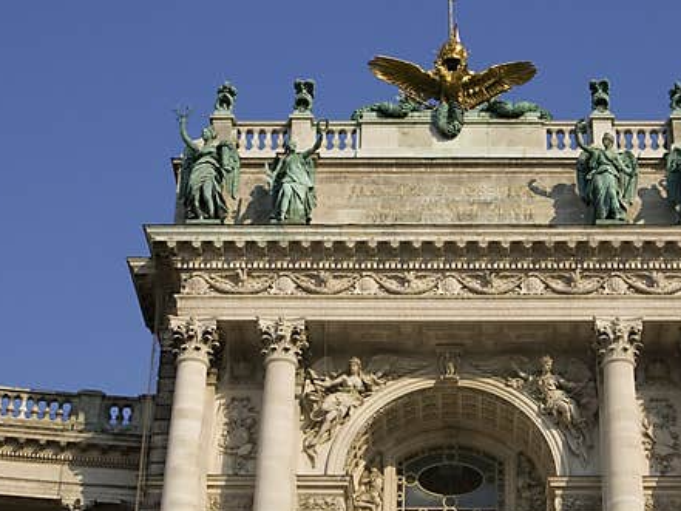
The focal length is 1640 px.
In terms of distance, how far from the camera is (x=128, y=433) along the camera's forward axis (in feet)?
137

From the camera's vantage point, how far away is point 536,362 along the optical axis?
128 ft

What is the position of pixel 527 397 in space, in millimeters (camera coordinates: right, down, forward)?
(4424, 3367, 38592)

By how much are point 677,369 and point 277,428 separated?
953cm

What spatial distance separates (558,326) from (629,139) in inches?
266

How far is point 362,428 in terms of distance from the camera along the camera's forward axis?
3856 centimetres

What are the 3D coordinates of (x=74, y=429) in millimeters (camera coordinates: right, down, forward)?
(-6668, 4392, 41607)

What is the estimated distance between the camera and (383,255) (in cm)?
3838

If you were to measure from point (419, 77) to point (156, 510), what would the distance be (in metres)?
13.7

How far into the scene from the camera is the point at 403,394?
38.9 meters

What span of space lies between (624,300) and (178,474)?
35.9 ft

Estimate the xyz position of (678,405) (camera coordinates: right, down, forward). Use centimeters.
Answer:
(789, 350, 3783)

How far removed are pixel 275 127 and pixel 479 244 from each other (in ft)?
25.0

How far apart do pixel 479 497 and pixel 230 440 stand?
21.3 ft

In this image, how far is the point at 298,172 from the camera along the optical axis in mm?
40334

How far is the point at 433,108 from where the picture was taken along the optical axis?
43.6 meters

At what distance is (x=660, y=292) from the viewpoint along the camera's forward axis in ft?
124

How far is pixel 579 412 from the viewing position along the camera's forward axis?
38021mm
